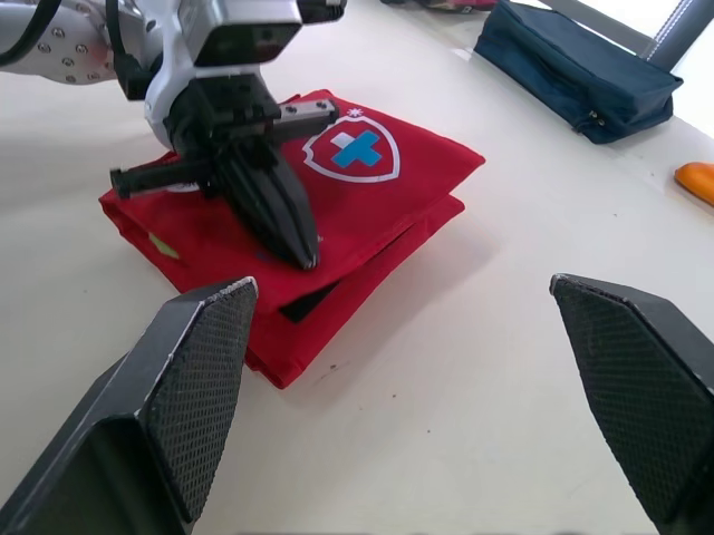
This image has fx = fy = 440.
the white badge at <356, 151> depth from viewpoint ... 28.1 cm.
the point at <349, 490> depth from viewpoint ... 19.6 cm.
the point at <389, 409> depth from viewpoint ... 22.6 cm.
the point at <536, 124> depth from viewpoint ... 47.6 cm.
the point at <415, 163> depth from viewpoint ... 27.6 cm.
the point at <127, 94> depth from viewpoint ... 23.5 cm.
